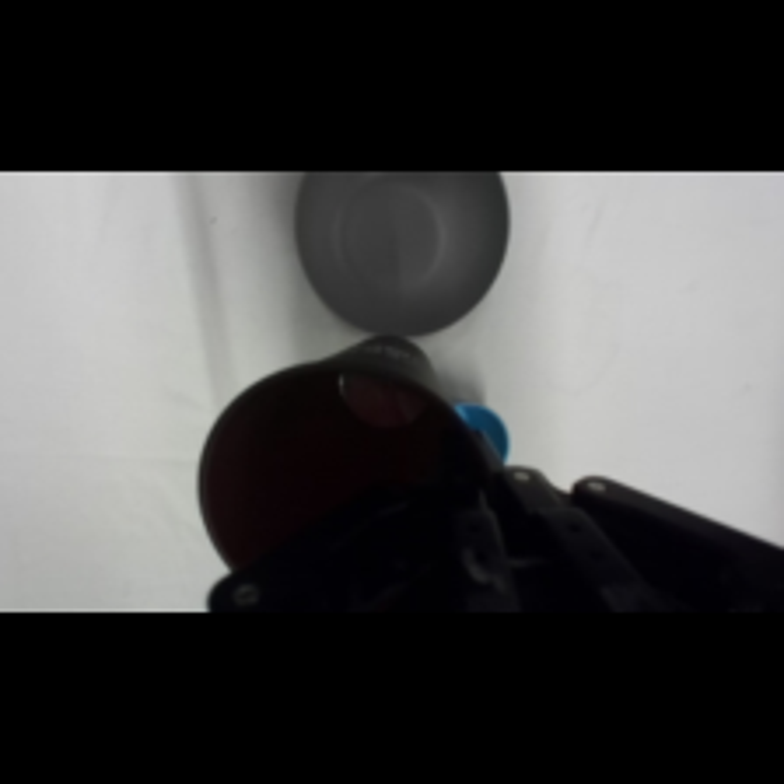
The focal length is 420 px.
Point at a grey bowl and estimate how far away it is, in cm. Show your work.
Position in the image: (400, 243)
Opposite edges: (299, 253), (502, 253)
Size in the image = 502 - 299 = 203 px
Actual size ~ 17.4 cm
Depth = focal length * actual size / size in the image = 420 * 17.4 / 203 = 36.0 cm
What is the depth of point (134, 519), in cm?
42.7
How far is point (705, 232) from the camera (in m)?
0.43
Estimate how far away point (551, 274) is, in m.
0.42
